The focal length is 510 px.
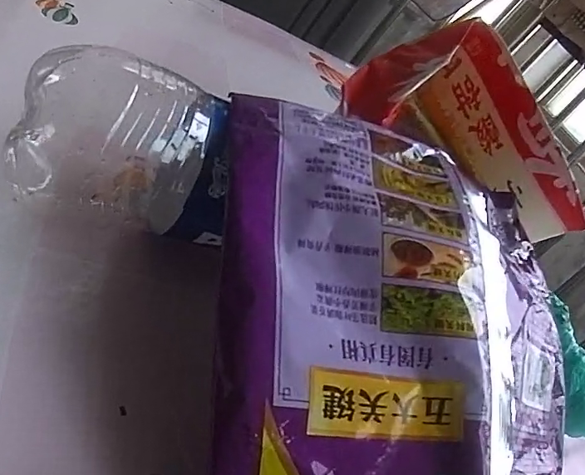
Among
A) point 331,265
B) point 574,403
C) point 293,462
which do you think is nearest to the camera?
point 293,462

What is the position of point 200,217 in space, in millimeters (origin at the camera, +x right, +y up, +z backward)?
(-32, 7, -179)

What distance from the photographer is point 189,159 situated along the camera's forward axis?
16.9cm

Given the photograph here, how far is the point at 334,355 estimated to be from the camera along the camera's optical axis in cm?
13.4

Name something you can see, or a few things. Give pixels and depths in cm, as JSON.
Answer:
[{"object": "purple packet", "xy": [373, 388], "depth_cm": 13.3}]

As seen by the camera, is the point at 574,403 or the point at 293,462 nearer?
the point at 293,462

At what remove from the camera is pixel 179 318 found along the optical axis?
182mm

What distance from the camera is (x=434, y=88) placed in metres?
0.247

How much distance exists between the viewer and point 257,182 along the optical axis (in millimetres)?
154

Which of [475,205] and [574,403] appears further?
[574,403]

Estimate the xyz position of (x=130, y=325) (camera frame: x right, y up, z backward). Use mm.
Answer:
(-56, -29, -168)

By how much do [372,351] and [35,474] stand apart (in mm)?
99

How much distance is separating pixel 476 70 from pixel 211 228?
0.157 m

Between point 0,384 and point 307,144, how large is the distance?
0.395 feet

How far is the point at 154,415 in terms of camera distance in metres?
0.147

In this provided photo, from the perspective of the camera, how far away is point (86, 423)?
0.132m

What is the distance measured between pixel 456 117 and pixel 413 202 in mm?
102

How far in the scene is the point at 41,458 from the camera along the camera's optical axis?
11.6 cm
